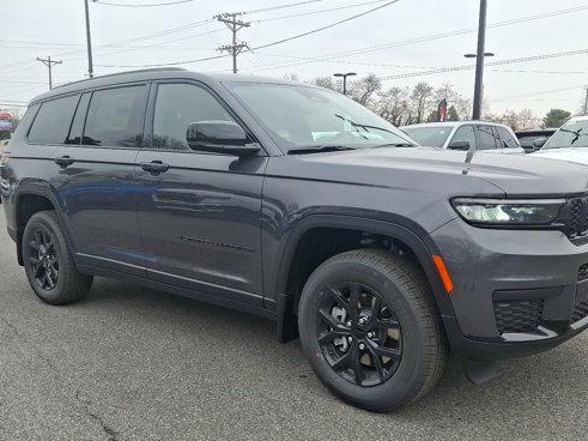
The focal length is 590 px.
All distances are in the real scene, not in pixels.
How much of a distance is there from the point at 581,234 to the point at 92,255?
3.46 metres

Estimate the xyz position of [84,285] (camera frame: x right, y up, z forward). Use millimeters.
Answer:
(-1791, -560, 5079)

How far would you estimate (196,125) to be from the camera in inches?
130

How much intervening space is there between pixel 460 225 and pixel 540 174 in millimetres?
506

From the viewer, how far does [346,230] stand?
3096 mm

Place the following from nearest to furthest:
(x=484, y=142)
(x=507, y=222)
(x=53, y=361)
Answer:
(x=507, y=222)
(x=53, y=361)
(x=484, y=142)

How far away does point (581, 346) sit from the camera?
3815 millimetres

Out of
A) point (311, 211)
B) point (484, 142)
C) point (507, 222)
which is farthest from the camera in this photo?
point (484, 142)

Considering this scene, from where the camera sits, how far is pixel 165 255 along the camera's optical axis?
12.9 feet

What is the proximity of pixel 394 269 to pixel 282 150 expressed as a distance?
39.6 inches

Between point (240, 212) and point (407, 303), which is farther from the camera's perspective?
point (240, 212)

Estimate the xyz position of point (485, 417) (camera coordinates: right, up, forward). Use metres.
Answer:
(0.97, -1.00, 2.90)

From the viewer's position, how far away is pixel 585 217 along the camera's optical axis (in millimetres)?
2774

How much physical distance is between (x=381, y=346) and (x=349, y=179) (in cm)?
86

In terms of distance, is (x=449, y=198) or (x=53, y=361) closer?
(x=449, y=198)

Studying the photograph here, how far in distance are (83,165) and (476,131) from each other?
7405 mm

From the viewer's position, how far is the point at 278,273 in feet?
10.7

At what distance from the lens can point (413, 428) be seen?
9.22 ft

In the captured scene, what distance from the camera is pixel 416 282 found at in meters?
2.78

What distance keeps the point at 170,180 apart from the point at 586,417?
2748 millimetres

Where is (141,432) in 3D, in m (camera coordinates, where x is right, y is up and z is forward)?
(-0.74, -1.03, 2.85)

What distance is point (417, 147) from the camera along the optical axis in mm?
3772

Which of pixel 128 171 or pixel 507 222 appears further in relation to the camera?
pixel 128 171
